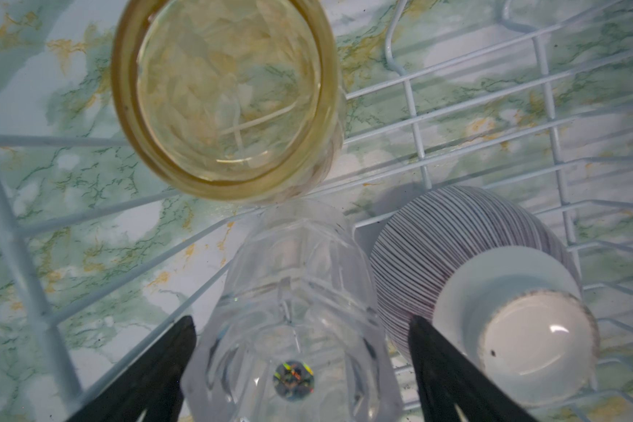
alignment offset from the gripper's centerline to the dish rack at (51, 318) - left: 0.200 m; down: 0.089 m
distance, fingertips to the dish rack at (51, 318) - 0.231 m
